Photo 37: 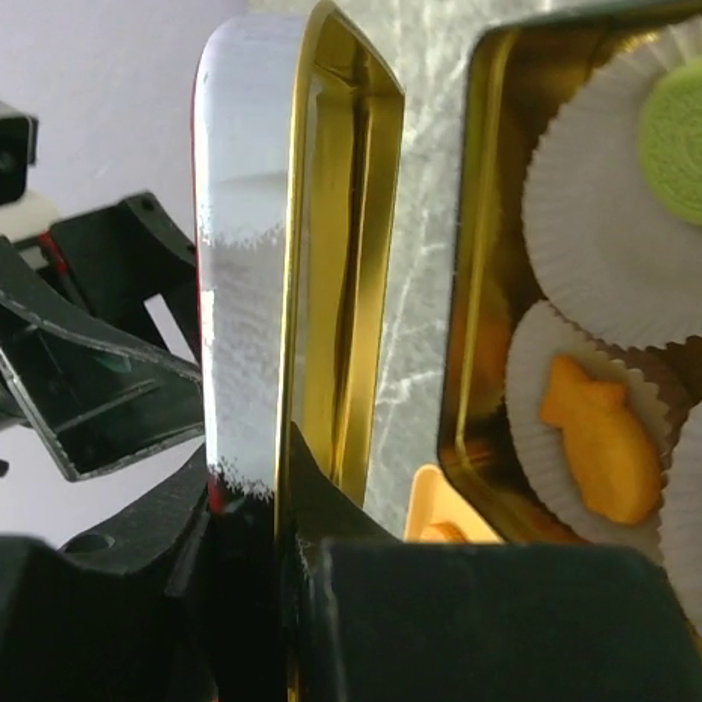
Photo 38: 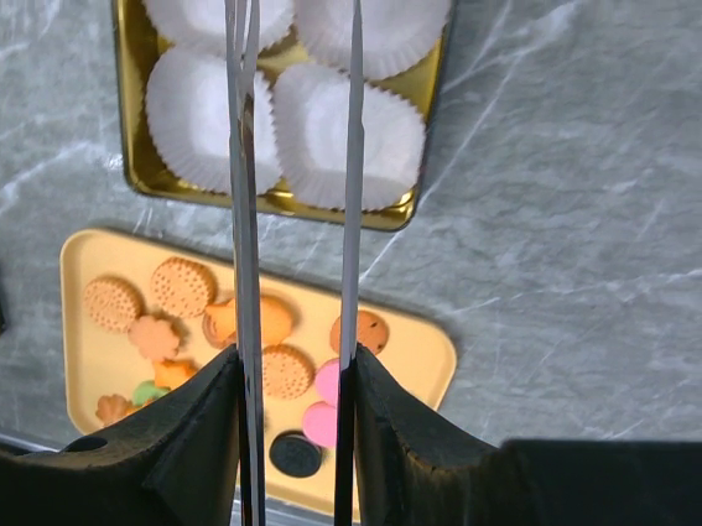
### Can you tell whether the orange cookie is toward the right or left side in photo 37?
right

